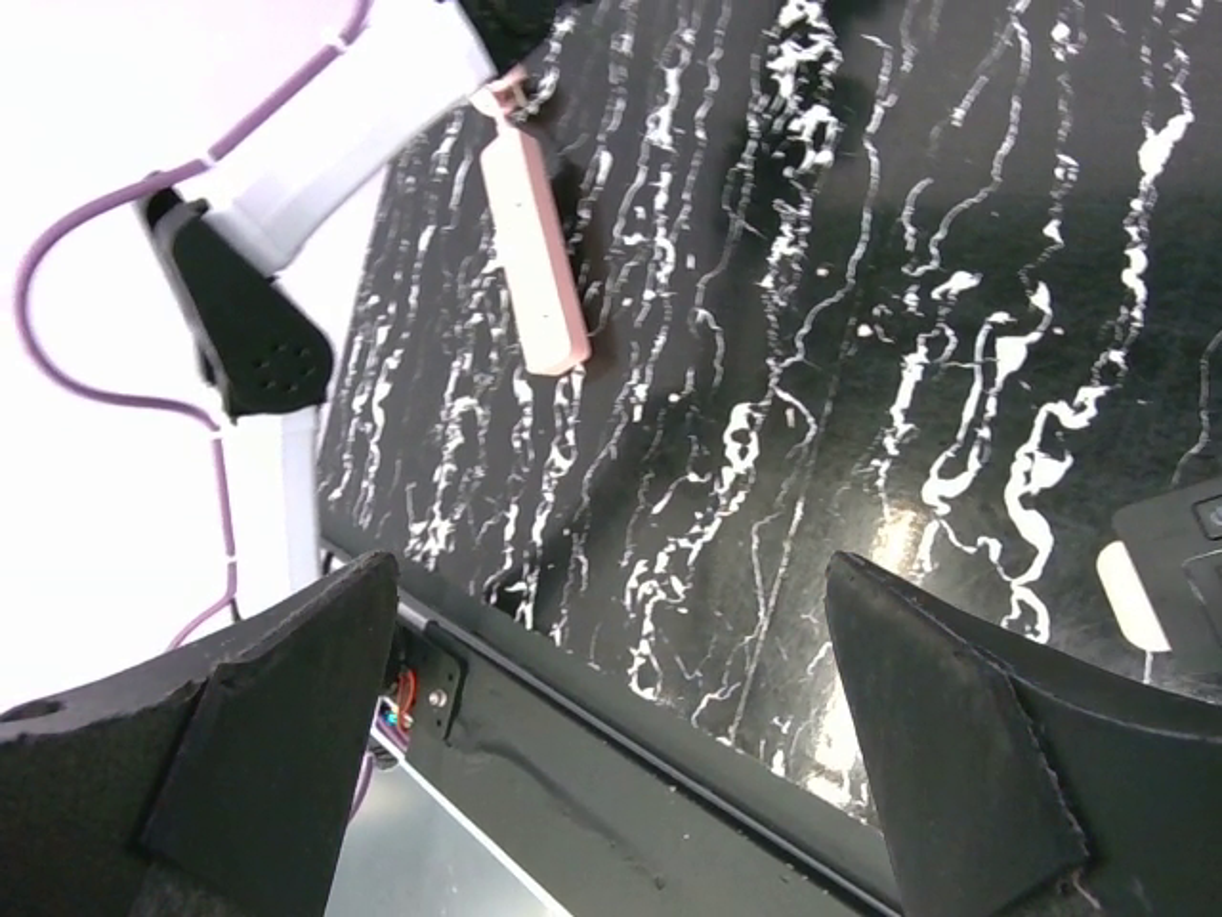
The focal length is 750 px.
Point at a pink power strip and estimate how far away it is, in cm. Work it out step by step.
Pixel: (531, 253)
Opposite edges: (496, 232), (559, 216)
Size in pixels = √((559 - 496)² + (232 - 216)²) = 65 px
Physical size ≈ 5.3 cm
Depth = focal length · physical size / size in pixels = 750 · 5.3 / 65 = 61.2 cm
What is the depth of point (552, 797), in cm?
53.2
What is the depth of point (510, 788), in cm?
56.1
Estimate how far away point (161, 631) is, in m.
0.82
